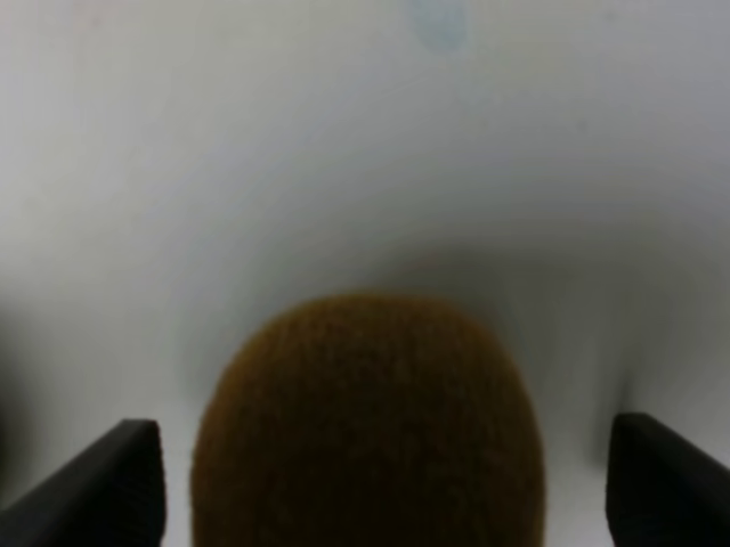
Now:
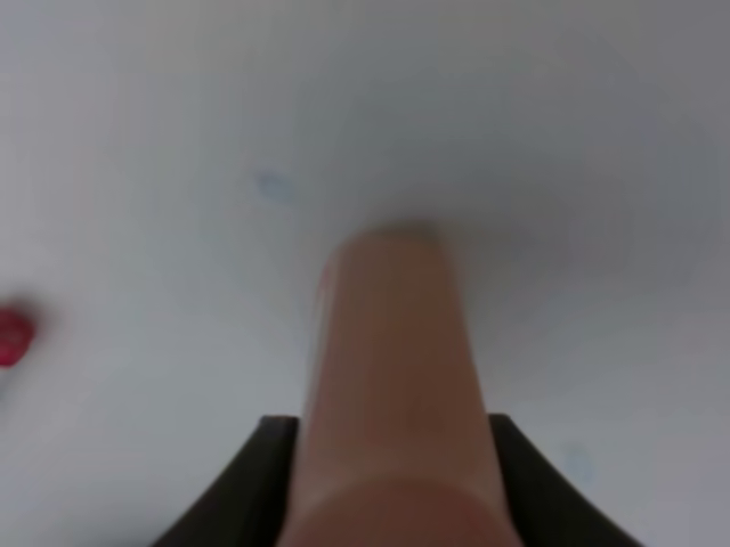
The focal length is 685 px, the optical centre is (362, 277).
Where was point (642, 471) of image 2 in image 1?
[627, 97]
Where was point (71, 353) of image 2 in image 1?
out of view
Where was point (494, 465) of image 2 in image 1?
on the gripper
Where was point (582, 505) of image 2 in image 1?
on the gripper
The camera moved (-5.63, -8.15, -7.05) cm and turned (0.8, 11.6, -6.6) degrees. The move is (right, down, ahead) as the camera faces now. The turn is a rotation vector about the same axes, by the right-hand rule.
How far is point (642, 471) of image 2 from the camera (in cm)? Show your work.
In image 1: (627, 97)
Lens distortion: small
With the camera's turn undone = (627, 97) rotated by (-0.8, -11.6, 6.6) degrees = (494, 139)
Disparity in y = 139 - 471 = -332 px
Pixels from centre = 139 - 277 = -138 px
Depth = (focal length × move down - pixels from centre × move ahead) / disparity = (685 × (-8.15) - (-138) × (-7.05)) / (-332) = (-5582.75 - 972.9) / (-332) = -6555.65 / (-332) = 19.7 cm
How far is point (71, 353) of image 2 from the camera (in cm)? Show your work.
In image 1: out of view, so can't triangulate
Depth by eye ≈ 18.0 cm
